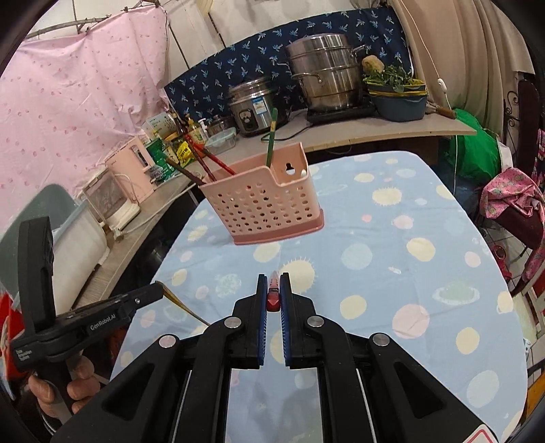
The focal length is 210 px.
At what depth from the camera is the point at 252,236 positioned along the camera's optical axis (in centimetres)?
40.2

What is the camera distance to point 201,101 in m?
1.08

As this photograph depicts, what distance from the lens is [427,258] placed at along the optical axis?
242 millimetres

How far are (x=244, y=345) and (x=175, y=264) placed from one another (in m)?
0.44

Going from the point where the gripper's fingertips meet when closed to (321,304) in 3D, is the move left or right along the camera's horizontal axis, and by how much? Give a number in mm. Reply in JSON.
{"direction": "right", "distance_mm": 62}

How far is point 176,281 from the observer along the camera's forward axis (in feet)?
1.33

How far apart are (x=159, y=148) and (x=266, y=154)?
0.72 meters

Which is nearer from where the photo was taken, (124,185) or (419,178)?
(419,178)

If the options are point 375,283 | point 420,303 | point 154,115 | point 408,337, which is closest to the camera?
point 408,337

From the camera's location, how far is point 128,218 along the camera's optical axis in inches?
23.97

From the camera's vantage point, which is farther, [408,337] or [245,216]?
[245,216]

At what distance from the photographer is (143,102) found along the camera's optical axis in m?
0.89

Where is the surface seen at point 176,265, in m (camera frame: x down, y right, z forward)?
(0.084, -0.226, 0.448)

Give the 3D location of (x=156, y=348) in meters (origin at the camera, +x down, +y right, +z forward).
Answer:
(0.043, -0.042, 0.059)

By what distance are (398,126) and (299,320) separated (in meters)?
0.71

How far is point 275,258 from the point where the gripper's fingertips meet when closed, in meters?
0.23

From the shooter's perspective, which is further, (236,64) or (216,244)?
(236,64)

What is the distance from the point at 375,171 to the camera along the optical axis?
0.45 m

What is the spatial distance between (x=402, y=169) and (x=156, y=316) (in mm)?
624

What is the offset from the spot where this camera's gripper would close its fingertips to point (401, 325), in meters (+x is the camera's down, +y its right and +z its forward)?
(0.076, 0.149, 0.067)

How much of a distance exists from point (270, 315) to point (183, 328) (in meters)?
0.16

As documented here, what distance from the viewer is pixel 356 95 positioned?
65.9 cm

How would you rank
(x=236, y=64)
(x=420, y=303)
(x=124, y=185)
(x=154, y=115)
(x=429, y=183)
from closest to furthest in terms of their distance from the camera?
(x=420, y=303) → (x=429, y=183) → (x=124, y=185) → (x=236, y=64) → (x=154, y=115)

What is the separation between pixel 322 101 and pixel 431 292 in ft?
2.45

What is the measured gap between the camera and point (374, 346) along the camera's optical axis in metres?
0.06

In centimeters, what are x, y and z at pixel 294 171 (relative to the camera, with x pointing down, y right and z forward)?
(-10.3, 3.7, 36.7)

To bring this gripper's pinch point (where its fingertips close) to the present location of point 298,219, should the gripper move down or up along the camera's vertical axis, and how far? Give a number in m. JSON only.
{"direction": "up", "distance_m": 0.052}
